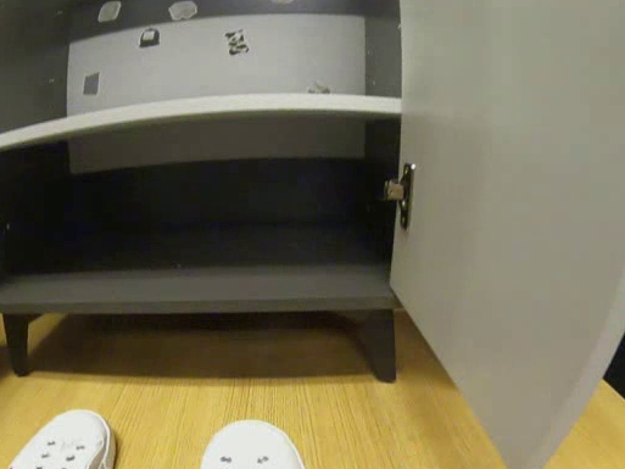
The spot at <434, 311> and the shoe cabinet at <188, 290> differ in depth, and the closer of them is the spot at <434, 311>.
The estimated distance from the shoe cabinet at <188, 290> to the spot at <38, 54> is 0.509 m.
Ranking the spot at <427, 236> and the spot at <197, 66> by depth, the farther comes out as the spot at <197, 66>.
From the viewpoint of this photo, the spot at <245, 24> is 0.575 m away.
The straight-line distance between the spot at <197, 66> and the spot at <245, 24> is 0.118 m.
